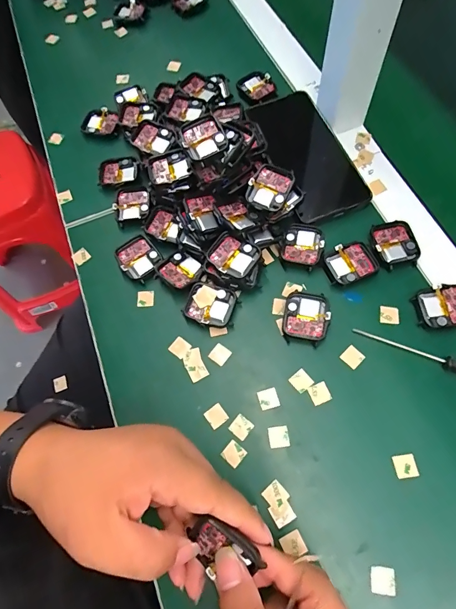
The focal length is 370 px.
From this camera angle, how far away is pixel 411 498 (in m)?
0.268

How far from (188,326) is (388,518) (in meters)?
0.213

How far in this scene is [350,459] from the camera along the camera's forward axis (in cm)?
28.1

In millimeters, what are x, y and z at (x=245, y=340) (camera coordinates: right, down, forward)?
(15, 32, 326)

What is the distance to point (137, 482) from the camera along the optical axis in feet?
0.686

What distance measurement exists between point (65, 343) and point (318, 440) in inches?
12.21

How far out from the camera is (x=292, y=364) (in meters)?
0.312

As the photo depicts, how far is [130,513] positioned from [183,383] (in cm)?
11.6

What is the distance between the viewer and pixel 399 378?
0.988ft

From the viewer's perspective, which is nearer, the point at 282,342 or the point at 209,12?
the point at 282,342

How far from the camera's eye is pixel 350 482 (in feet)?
0.902

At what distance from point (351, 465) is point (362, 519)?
3.5 cm

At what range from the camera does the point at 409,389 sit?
29.7cm

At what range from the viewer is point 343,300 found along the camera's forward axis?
32.6cm

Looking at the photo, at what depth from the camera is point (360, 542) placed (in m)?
0.259

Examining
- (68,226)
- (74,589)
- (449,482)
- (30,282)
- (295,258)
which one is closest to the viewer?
(74,589)

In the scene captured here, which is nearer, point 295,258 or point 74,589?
point 74,589

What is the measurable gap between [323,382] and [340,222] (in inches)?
6.28

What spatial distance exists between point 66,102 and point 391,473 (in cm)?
94.2

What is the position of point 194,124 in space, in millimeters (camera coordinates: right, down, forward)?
(-30, -162, 333)

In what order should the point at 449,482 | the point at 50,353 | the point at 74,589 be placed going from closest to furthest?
the point at 74,589 → the point at 449,482 → the point at 50,353

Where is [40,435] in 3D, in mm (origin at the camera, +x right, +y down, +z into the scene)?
(-125, 87, 245)

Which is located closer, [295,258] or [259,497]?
[259,497]
